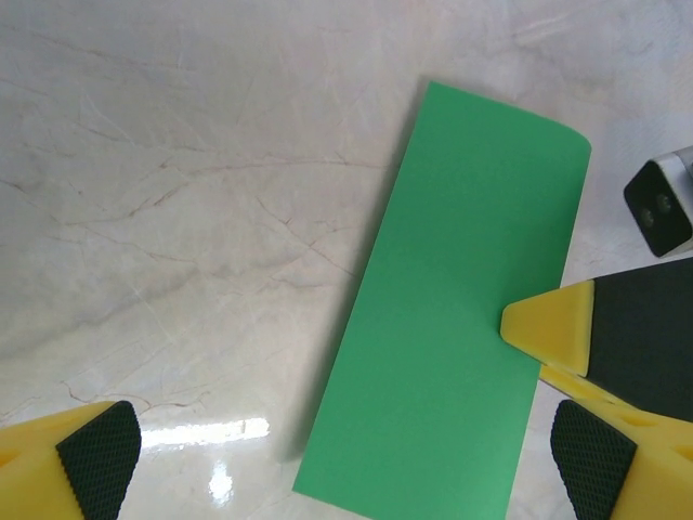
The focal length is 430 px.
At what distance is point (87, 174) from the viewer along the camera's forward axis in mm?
125

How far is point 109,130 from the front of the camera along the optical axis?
0.127 metres

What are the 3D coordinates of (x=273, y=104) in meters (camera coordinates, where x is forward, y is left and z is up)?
(0.160, 0.025, 0.059)

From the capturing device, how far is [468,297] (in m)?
0.188

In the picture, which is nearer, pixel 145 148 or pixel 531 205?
pixel 145 148

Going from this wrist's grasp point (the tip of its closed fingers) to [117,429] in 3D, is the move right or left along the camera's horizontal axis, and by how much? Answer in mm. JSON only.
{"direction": "left", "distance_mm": 46}

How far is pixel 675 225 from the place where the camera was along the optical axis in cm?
20.0

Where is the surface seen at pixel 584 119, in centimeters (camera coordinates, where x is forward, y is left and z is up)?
(31.9, -18.4, 10.7)

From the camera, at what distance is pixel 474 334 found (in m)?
0.185

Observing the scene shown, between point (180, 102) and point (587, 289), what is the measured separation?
0.512 ft

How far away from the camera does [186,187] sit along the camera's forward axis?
143mm

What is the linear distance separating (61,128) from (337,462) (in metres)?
0.151

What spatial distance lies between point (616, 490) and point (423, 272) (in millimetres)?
121

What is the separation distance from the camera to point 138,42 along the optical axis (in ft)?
0.427

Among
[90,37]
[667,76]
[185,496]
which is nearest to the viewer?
[90,37]

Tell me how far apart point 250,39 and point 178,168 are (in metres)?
0.055

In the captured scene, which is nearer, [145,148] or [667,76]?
[145,148]

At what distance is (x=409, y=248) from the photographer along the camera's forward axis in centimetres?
19.0

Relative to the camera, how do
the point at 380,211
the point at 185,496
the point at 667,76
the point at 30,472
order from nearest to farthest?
the point at 30,472 < the point at 185,496 < the point at 380,211 < the point at 667,76

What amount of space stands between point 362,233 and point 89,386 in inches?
4.68

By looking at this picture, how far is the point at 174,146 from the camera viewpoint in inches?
5.49

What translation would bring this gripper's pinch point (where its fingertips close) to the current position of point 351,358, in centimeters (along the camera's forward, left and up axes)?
(8.6, -0.4, -0.5)

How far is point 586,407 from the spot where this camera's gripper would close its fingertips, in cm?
4.9

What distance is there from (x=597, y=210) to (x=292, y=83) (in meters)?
0.294

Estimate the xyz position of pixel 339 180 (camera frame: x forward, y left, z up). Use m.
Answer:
(0.182, 0.000, 0.035)

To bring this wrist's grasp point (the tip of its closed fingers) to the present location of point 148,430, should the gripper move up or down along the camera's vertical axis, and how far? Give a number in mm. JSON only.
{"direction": "down", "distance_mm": 22}

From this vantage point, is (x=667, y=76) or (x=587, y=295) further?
(x=667, y=76)
